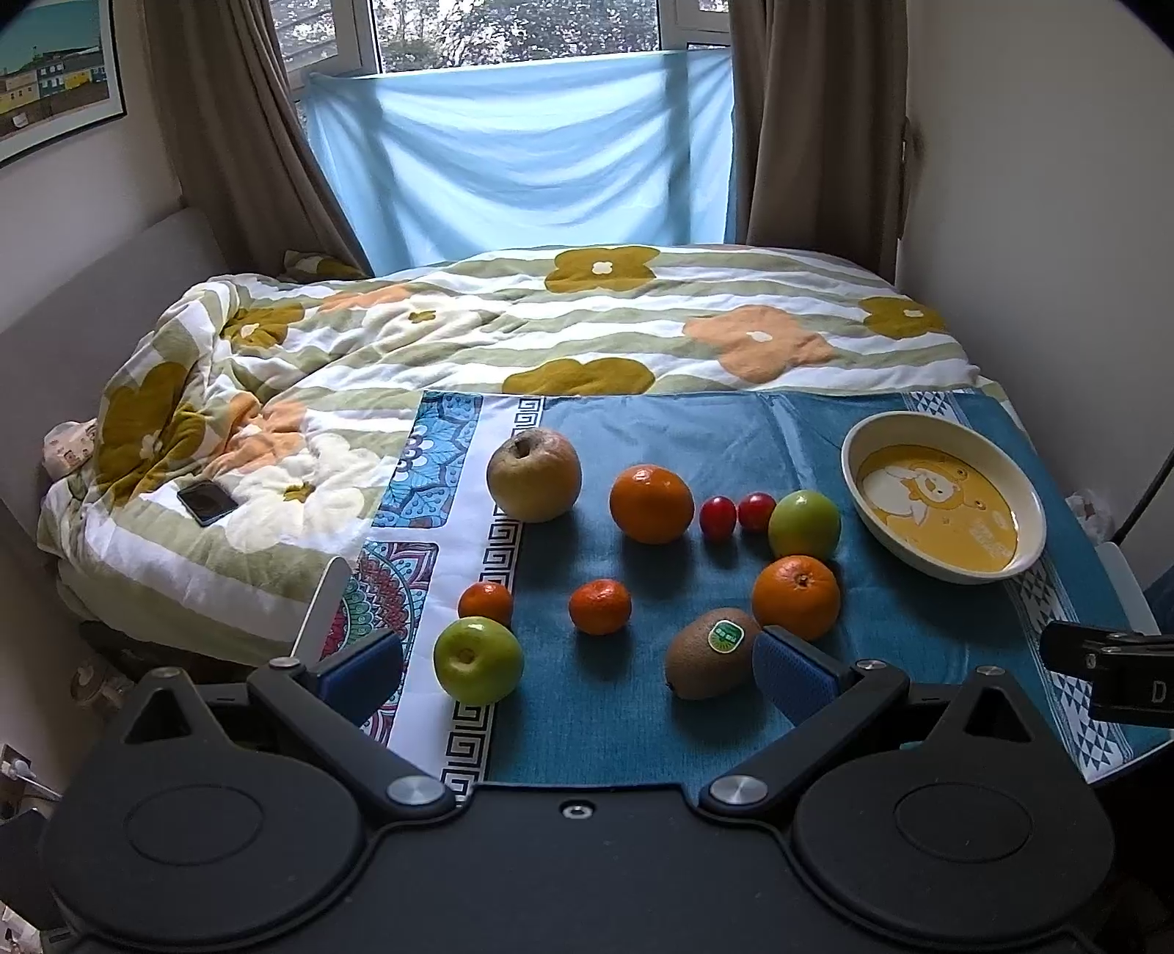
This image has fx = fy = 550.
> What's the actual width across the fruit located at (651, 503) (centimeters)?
6.2
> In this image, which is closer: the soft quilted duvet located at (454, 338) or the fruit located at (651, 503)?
fruit
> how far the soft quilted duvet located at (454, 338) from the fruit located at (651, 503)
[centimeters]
84.8
